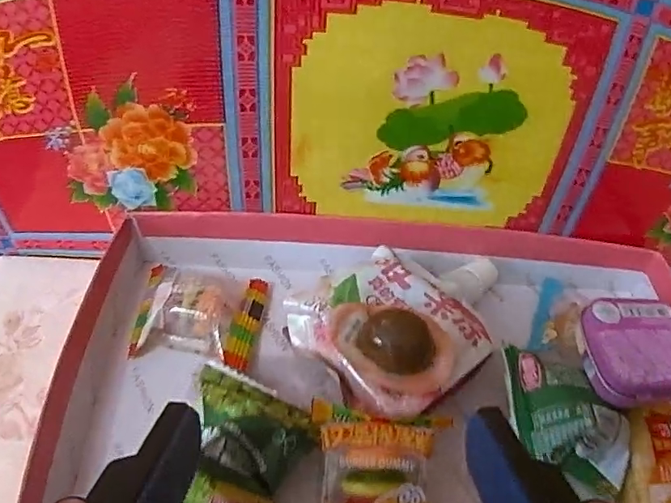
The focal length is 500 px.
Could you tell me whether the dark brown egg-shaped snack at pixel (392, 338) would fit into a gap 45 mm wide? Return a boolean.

True

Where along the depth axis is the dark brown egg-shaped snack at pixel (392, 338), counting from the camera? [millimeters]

171 mm

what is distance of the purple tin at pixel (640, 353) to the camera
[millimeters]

162 mm

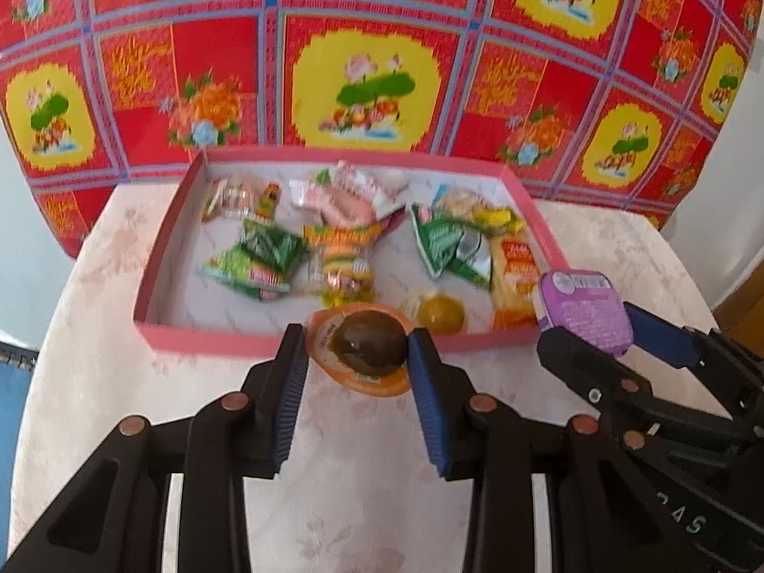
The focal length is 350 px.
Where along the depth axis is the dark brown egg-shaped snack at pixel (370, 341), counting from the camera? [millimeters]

114 mm

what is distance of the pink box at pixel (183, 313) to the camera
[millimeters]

196 mm

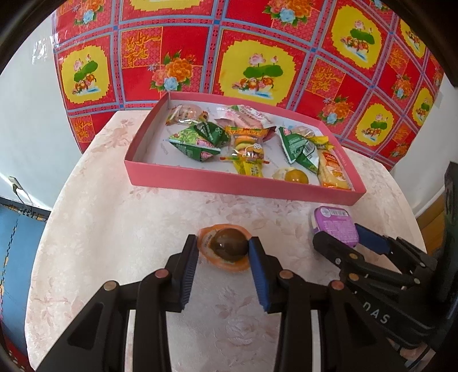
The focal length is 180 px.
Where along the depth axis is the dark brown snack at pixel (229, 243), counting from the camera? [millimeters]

113 mm

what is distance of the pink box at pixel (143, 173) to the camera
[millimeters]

143 mm

